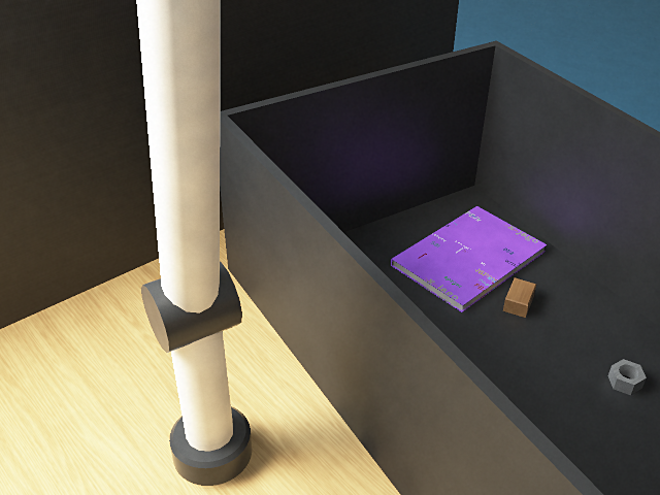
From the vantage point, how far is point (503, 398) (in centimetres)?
52.4

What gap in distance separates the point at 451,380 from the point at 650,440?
32.1 cm

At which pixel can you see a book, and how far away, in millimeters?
(468, 258), 966 millimeters

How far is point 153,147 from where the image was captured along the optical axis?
485mm

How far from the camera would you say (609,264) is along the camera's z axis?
0.93 metres

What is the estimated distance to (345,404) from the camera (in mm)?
765

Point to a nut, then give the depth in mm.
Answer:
(628, 371), 824 mm

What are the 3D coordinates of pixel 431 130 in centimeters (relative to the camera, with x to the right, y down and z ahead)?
(13.4, -15.4, 100.6)

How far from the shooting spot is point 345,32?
3.281ft

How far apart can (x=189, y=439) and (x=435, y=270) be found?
38.0 cm

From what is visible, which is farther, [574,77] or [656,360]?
[574,77]

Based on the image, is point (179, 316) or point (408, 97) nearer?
point (179, 316)

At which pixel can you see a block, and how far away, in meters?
[520,297], 0.895 meters

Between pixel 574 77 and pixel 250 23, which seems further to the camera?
pixel 574 77

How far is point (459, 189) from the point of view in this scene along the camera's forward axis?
3.621ft

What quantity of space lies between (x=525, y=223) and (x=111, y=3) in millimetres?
592

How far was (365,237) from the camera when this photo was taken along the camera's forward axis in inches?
40.06

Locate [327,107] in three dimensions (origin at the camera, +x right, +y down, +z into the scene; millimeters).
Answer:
(-3, -163, 895)

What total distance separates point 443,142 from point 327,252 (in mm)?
408

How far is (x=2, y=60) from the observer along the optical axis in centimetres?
73.7
